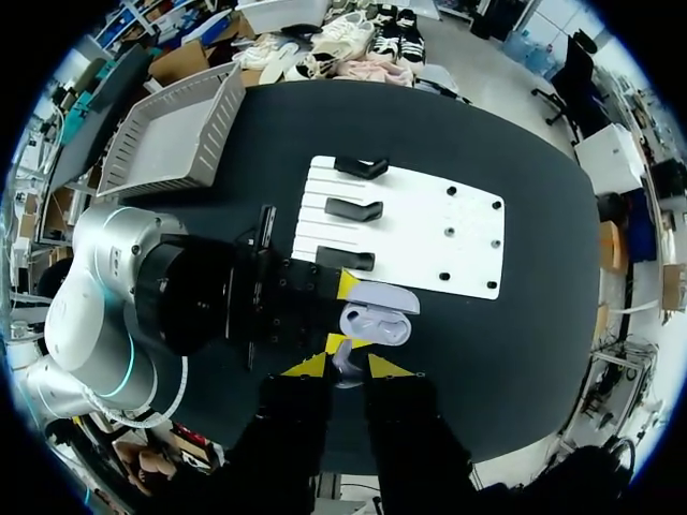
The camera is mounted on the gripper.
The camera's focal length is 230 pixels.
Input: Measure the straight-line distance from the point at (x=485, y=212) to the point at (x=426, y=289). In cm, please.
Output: The vector from the point at (x=485, y=212) to the point at (x=426, y=289) has a length of 14.9 centimeters.
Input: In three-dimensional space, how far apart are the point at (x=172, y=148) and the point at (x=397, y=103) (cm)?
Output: The point at (x=397, y=103) lies at a distance from the point at (x=172, y=148) of about 44.6 centimeters.
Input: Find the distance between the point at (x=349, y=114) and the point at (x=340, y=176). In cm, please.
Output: A string stretched from the point at (x=349, y=114) to the point at (x=340, y=176) would measure 12.4 centimeters.
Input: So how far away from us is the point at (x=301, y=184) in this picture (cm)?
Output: Relative to the camera, the point at (x=301, y=184) sits at a depth of 29.8 centimeters.
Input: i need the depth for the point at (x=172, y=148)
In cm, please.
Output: In this image, the depth of the point at (x=172, y=148) is roughly 30.9 centimeters.
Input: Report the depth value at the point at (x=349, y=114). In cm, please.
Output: The point at (x=349, y=114) has a depth from the camera of 30.2 centimeters.
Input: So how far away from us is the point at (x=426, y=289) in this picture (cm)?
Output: The distance between the lens and the point at (x=426, y=289) is 28.5 centimeters.
